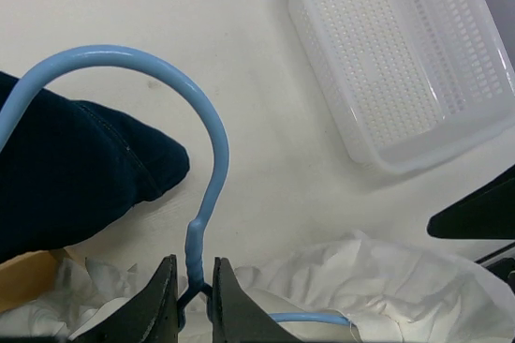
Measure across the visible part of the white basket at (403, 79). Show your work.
True span ≈ 27.2 cm
Edge pixels: (324, 95), (497, 27)
Span in the image = √((497 - 324)² + (95 - 27)²) = 186 px
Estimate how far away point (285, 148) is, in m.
0.567
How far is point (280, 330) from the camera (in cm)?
7.8
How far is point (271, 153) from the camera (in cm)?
56.2
